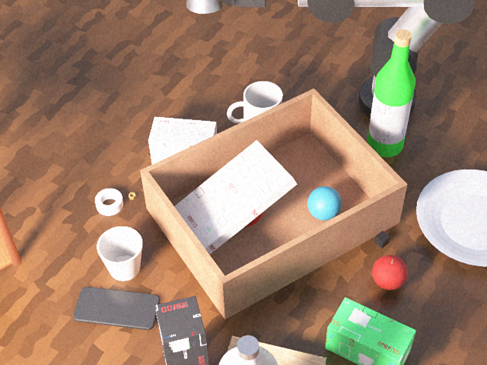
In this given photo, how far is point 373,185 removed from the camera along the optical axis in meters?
1.68

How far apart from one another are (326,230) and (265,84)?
16.37 inches

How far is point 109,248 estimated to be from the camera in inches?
63.19

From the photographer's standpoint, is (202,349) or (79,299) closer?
(202,349)

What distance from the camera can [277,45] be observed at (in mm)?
2009

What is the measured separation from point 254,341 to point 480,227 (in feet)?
2.22

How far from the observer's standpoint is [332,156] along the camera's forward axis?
1.78 metres

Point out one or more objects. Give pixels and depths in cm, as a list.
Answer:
- box (368, 336): 143.8 cm

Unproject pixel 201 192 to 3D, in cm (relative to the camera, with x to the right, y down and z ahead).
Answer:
(-8.1, 2.0, 165.2)

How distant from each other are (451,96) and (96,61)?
81.0 centimetres

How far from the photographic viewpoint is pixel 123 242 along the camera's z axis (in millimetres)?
1611

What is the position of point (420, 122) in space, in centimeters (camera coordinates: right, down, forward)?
(38.1, -12.9, 184.6)

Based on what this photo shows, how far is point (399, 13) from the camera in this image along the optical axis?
2.07 meters

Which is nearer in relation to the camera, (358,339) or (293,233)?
(358,339)

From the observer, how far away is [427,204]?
5.530ft

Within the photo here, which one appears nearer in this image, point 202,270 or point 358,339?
point 358,339

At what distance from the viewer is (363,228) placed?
5.273 ft

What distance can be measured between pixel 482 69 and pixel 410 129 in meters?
0.26
